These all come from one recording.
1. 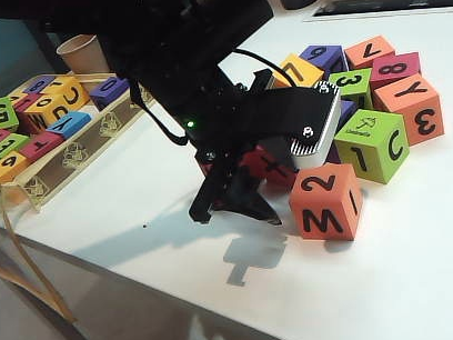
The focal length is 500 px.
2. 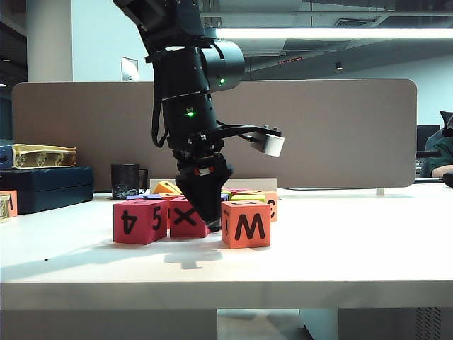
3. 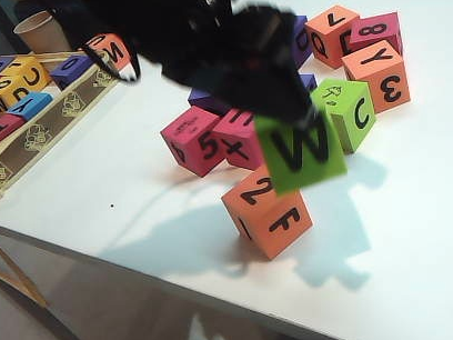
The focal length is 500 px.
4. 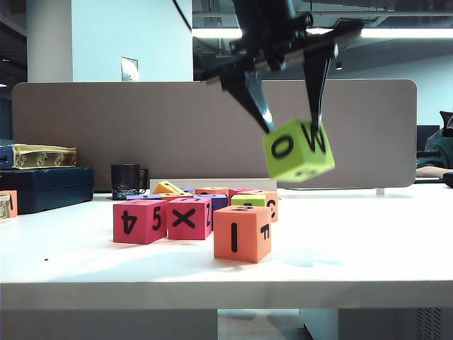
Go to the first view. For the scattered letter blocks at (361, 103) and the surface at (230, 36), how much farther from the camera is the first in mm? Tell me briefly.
176 millimetres farther.
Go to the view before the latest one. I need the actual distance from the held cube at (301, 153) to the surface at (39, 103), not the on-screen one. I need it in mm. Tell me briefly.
Around 519 millimetres.
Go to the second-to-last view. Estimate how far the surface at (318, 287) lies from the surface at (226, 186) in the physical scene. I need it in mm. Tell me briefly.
Looks like 166 millimetres.
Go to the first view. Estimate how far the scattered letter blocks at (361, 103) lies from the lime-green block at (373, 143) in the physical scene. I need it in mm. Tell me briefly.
Around 95 millimetres, point to point.
